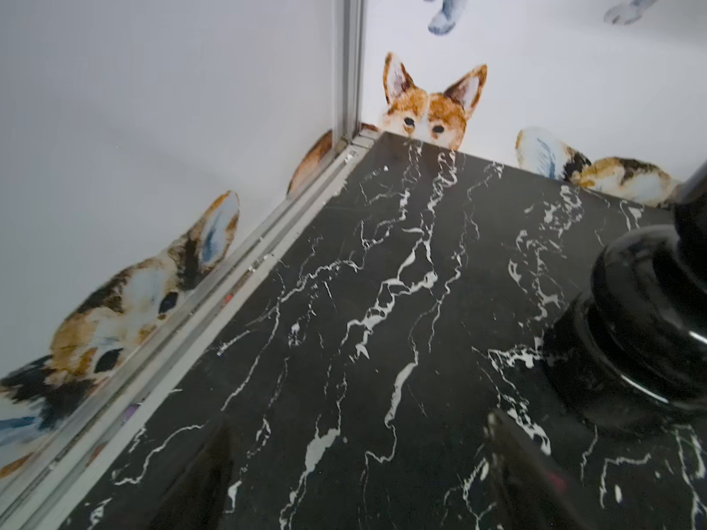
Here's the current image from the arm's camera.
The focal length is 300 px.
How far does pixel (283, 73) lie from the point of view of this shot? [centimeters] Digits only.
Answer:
33.3
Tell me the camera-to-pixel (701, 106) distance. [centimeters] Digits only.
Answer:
30.8
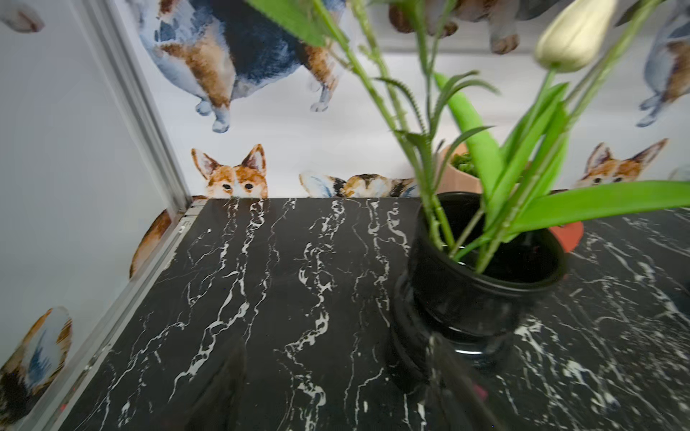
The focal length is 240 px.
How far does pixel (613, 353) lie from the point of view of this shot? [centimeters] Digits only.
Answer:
27.4
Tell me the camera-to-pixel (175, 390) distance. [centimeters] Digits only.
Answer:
24.5
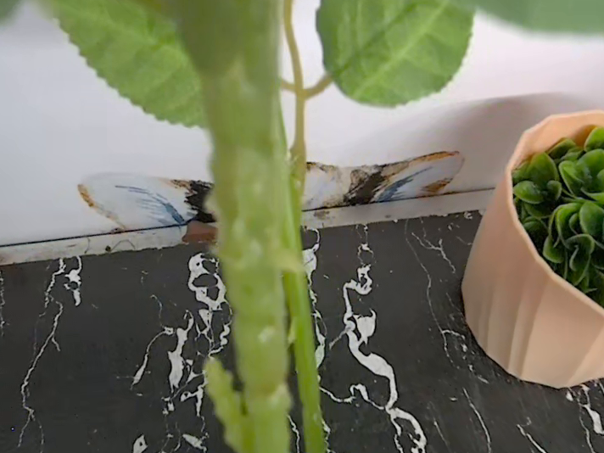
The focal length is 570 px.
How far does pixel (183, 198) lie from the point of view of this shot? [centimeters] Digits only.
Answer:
40.4
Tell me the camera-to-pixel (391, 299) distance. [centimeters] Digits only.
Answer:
40.4
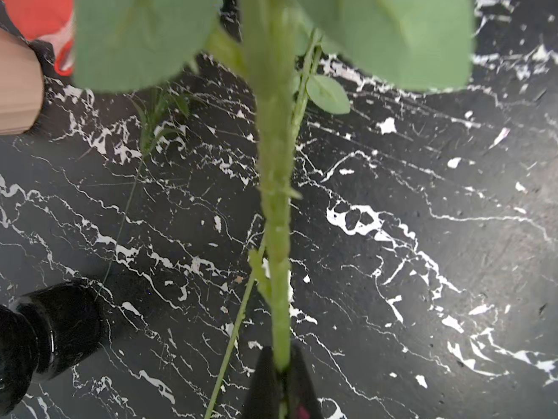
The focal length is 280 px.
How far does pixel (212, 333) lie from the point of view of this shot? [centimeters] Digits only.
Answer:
28.3
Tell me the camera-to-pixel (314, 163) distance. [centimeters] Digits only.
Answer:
23.1
